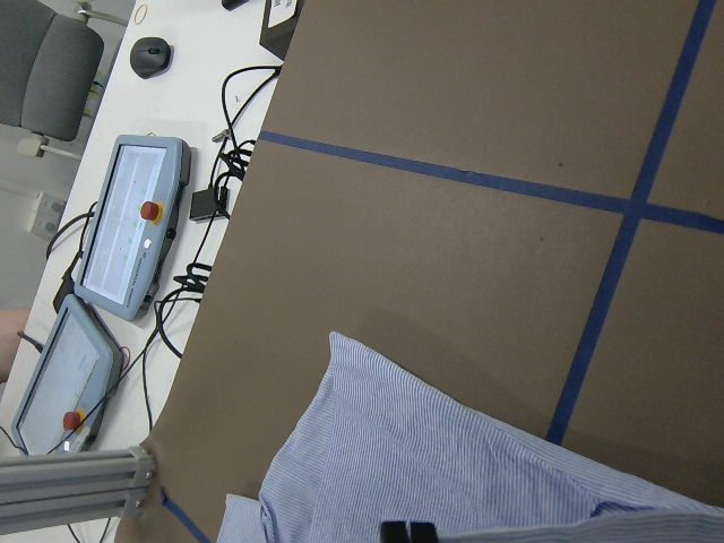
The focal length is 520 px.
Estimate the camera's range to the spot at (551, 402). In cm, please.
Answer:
About 34.2 cm.
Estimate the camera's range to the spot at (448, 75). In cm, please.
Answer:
About 44.7 cm.
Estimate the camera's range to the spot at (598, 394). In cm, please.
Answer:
About 32.6 cm.
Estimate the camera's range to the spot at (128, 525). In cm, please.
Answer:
About 58.3 cm.
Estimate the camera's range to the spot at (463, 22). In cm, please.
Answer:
About 44.9 cm.
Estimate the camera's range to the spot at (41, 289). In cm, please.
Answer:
About 110.0 cm.
